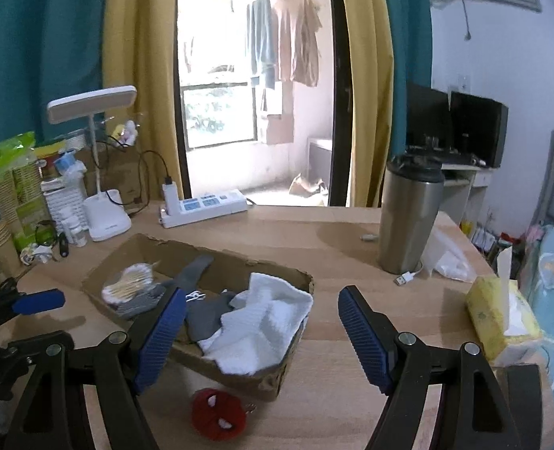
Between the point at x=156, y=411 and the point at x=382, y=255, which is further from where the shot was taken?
the point at x=382, y=255

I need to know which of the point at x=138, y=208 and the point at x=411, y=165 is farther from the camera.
the point at x=138, y=208

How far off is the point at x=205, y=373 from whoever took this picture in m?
0.198 m

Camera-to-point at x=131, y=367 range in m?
0.060 m

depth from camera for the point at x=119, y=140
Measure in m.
0.465 m

